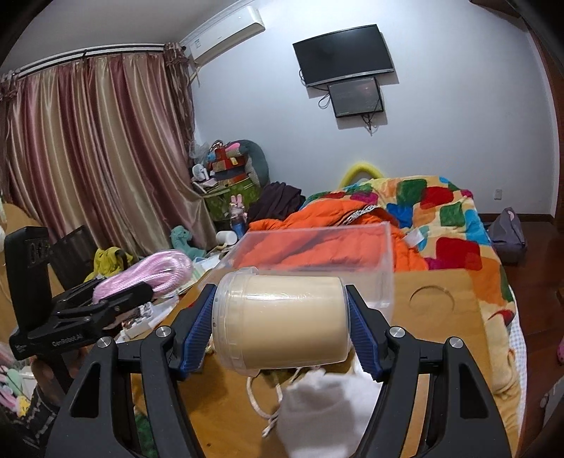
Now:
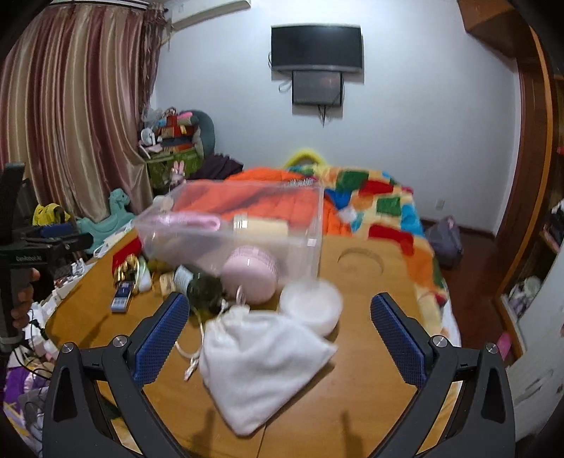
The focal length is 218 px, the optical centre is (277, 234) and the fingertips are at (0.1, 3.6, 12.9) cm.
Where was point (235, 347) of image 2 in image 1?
[311, 412]
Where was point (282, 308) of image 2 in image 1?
[356, 368]
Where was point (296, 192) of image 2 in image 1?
[360, 226]
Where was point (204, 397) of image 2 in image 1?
[280, 451]
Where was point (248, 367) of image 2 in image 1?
[323, 430]
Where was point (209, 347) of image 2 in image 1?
[286, 412]
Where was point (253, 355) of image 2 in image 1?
[328, 419]
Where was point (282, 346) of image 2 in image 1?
[356, 408]
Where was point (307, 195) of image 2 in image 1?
[372, 228]
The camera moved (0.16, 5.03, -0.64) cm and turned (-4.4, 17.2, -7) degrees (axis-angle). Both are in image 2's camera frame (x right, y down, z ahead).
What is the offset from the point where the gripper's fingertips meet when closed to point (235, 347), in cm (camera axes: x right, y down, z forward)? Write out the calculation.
Same point in image 1: (311, 412)
Lens distortion: too large to triangulate
Depth ≈ 15.4 cm
Right of the camera ≈ -3.4 cm
Down from the camera ≈ 9.0 cm
From the fingertips = (right, down, depth) − fingertips = (-3.4, 9.0, 15.4) − (0.1, 3.6, 12.9) = (-3.5, 5.4, 2.5) cm
Would closing now pinch that exact spot? no
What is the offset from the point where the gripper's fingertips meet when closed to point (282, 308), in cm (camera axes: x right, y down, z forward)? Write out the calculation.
Same point in image 1: (356, 368)
Lens distortion: too large to triangulate
Depth ≈ 19.8 cm
Right of the camera ≈ 0.5 cm
Down from the camera ≈ 7.0 cm
From the fingertips = (right, down, depth) − fingertips = (0.5, 7.0, 19.8) − (0.1, 3.6, 12.9) = (0.4, 3.4, 6.9) cm
Would closing now pinch that exact spot? no
